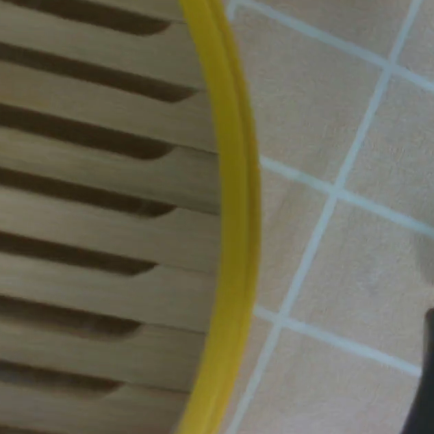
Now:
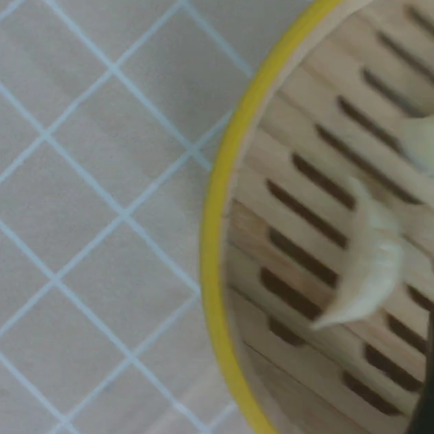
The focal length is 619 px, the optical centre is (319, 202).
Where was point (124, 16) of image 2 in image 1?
out of view
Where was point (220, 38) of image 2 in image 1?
out of view
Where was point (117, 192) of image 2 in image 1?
out of view
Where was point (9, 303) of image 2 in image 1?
out of view
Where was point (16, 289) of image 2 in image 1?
out of view
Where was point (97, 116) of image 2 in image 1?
out of view
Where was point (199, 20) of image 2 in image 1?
out of view
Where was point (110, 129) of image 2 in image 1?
out of view
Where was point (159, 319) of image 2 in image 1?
out of view
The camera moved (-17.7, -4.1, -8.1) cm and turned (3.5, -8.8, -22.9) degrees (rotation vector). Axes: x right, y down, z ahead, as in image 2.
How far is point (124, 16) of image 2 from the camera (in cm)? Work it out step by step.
Same point in image 1: out of view, so can't triangulate
Estimated depth ≈ 26.2 cm
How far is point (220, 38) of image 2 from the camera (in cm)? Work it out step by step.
Same point in image 1: out of view, so can't triangulate
Estimated depth ≈ 26.2 cm
